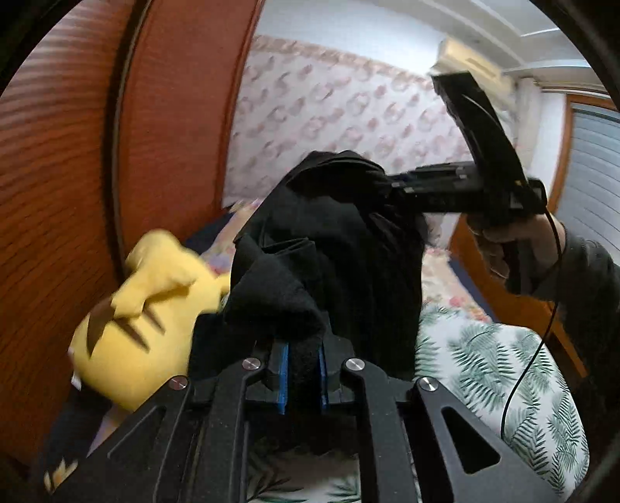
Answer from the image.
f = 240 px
1. Say whether the yellow plush toy is located less than 0.47 feet from the camera that shot this. Return a boolean. (Use N/A if it's out of view.)
False
2. Which of the surface at x=416, y=161 or the surface at x=310, y=78 is the shorter distance from the camera?
The surface at x=310, y=78.
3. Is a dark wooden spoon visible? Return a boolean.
False
4. need distance the surface at x=456, y=237 to the surface at x=462, y=414
A rough figure will do. Spell it out.
Eight feet.
